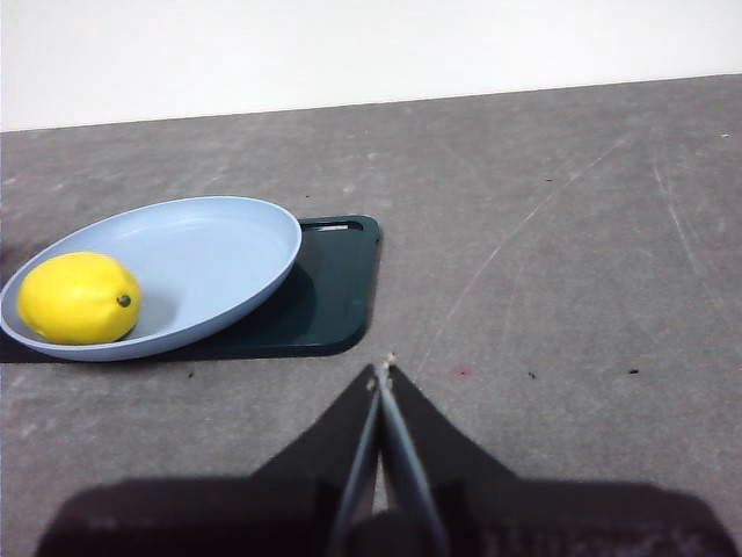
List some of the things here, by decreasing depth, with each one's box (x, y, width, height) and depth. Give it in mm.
1. light blue oval plate: [0, 196, 301, 165], 396 mm
2. black tray: [0, 216, 380, 147], 347 mm
3. yellow lemon: [17, 252, 124, 93], 293 mm

